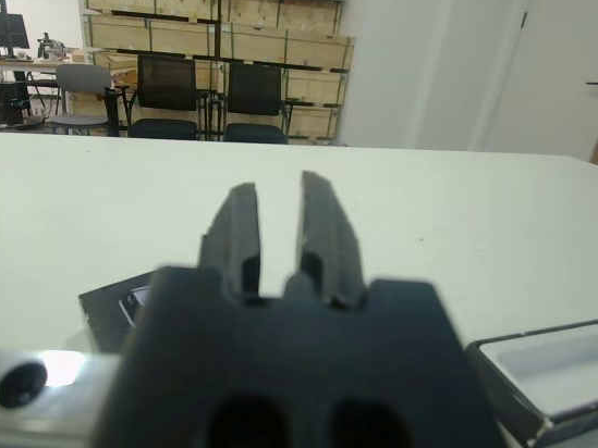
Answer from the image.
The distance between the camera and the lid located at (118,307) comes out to 19 cm.
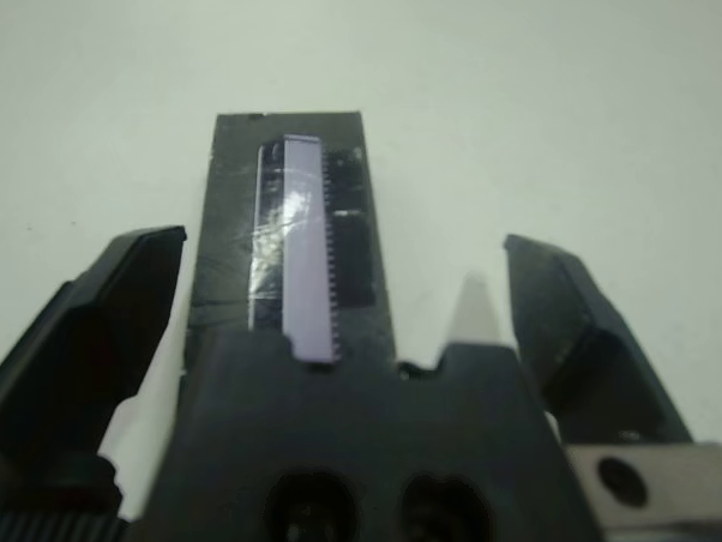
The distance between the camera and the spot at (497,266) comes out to 16 cm.
